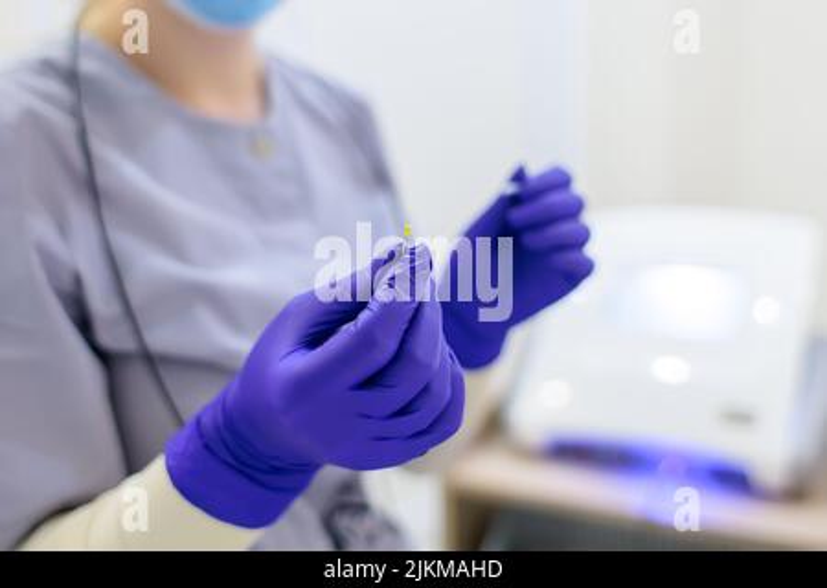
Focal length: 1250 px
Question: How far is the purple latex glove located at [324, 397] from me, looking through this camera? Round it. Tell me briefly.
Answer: About 28 inches from the camera.

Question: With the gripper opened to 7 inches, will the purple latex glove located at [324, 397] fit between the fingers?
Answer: Yes.

